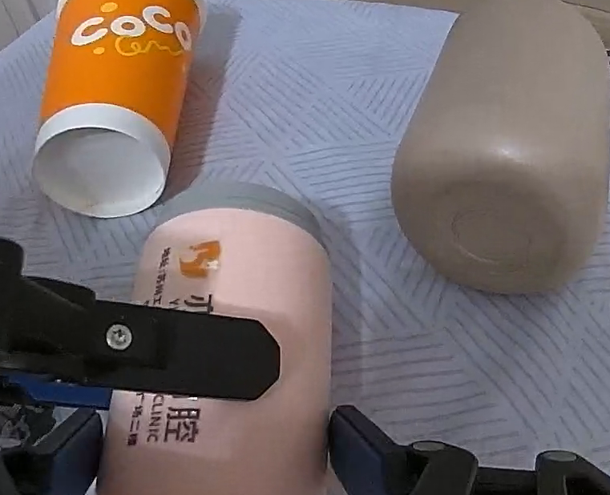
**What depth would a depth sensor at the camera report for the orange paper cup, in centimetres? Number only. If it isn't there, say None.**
23.3

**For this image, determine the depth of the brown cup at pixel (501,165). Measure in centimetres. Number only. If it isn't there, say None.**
17.0

